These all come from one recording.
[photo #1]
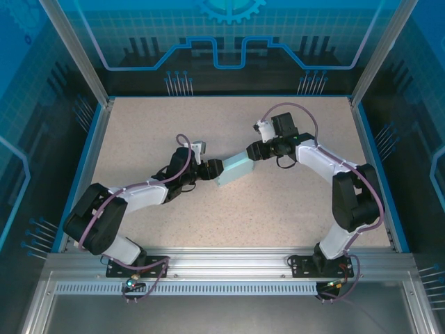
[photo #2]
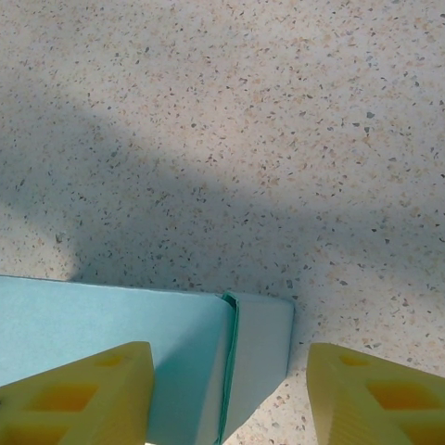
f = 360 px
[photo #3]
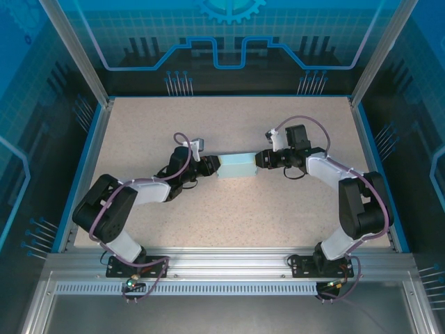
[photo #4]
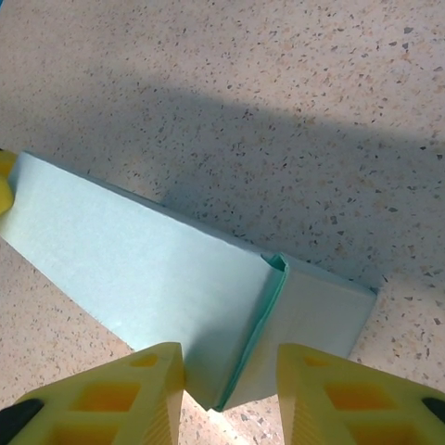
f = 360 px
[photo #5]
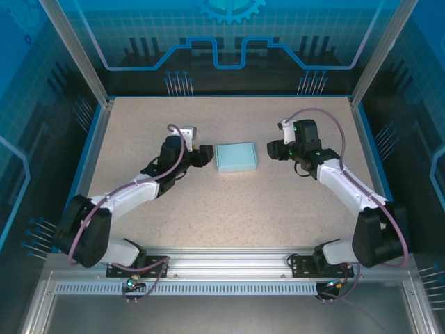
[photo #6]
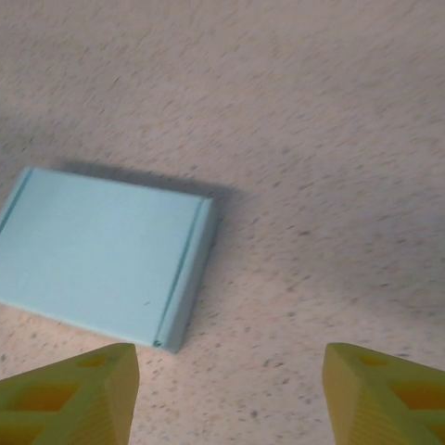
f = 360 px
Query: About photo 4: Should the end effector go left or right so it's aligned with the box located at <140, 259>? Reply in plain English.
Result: From what I can see, left.
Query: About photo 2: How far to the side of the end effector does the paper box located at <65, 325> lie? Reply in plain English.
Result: Just about 2.0 inches left.
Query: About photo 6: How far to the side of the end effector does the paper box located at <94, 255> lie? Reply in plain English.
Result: About 3.5 inches left, I think.
